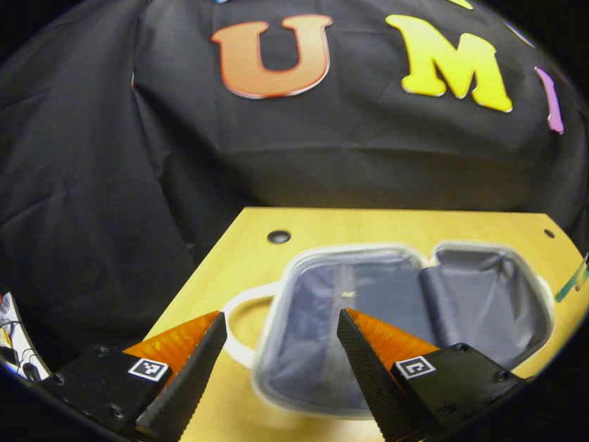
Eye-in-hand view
| small white suitcase (x, y) | 400,317 |
| point 174,347/the wooden table at pixel 385,225 closer to camera | point 174,347 |
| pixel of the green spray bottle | no green spray bottle in view |
| greater camera distance (point 221,323, point 345,91) | point 345,91 |
